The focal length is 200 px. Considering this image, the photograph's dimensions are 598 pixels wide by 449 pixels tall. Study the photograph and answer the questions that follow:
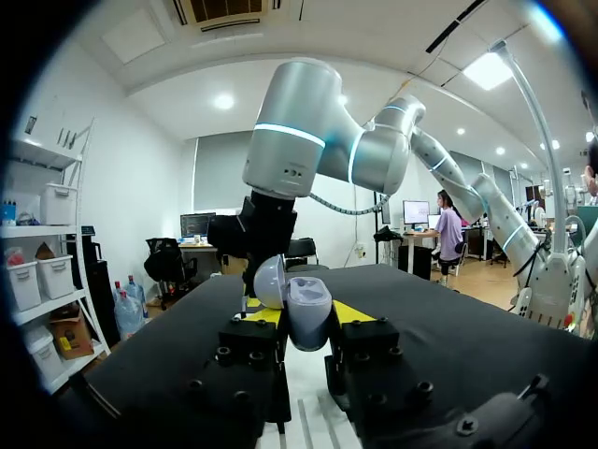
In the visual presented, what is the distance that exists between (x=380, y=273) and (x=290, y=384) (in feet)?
1.669

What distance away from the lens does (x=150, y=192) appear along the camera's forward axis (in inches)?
74.98

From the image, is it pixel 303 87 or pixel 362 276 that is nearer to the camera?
pixel 303 87

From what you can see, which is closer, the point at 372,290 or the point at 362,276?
the point at 372,290

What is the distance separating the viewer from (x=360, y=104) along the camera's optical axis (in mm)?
2110

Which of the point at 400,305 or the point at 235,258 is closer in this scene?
the point at 400,305

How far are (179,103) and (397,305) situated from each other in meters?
2.681

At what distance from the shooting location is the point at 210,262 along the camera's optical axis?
2487mm

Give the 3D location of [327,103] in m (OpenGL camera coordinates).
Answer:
(0.023, 0.147, -0.198)

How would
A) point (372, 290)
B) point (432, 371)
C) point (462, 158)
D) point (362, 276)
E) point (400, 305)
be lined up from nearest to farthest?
1. point (432, 371)
2. point (400, 305)
3. point (372, 290)
4. point (362, 276)
5. point (462, 158)

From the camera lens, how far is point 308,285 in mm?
122

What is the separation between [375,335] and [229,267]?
1.659 m

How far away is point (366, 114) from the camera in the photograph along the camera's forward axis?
236.4 centimetres

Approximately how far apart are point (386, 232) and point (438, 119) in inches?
78.35

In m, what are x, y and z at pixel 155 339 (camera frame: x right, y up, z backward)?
(-0.257, -0.186, -0.216)

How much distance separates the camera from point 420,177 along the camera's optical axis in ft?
9.801

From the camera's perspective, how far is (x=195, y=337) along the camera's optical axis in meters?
0.252

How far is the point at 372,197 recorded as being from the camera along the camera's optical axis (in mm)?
3058

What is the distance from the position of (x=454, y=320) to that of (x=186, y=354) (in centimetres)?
43.3

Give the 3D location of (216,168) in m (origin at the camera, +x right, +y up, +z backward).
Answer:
(-1.425, 0.921, -2.723)

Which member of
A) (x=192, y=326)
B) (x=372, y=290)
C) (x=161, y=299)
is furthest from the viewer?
(x=161, y=299)

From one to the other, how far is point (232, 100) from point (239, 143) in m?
0.936

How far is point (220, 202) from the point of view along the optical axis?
107.93 inches
